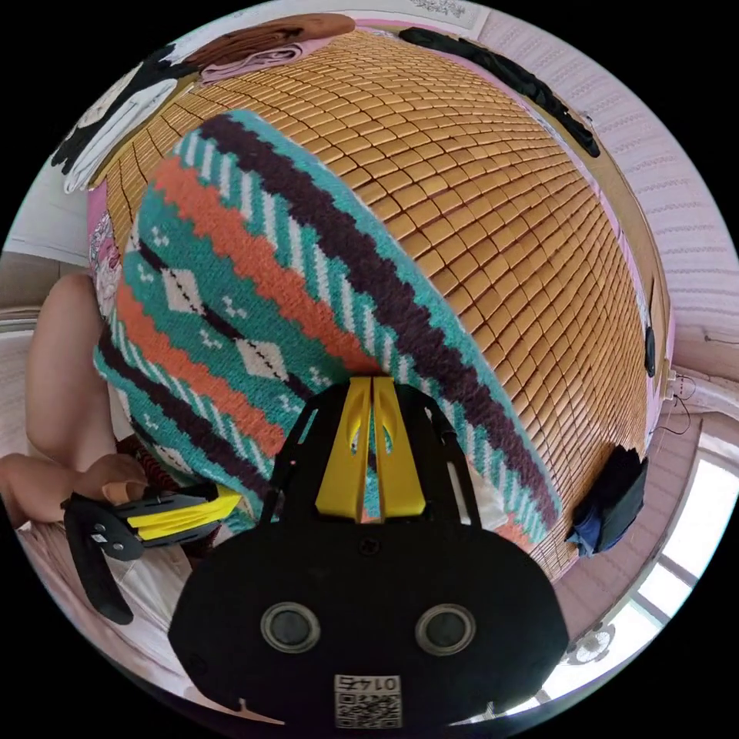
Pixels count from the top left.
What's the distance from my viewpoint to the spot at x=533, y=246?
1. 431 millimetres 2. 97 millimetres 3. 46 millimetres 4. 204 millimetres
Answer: 4
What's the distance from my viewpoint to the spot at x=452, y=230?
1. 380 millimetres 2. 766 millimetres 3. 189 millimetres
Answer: 3
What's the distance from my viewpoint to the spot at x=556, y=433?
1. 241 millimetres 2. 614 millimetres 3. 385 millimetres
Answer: 1
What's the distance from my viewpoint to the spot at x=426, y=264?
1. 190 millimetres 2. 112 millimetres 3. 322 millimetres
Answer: 1
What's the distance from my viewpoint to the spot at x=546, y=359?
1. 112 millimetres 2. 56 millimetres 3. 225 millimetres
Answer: 3
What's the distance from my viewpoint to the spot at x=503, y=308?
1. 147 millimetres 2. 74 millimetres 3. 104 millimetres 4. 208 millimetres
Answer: 4
